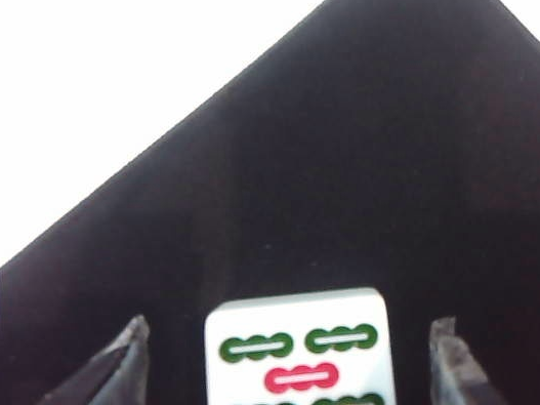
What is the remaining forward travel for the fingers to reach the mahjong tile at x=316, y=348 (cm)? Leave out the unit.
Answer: 1.1
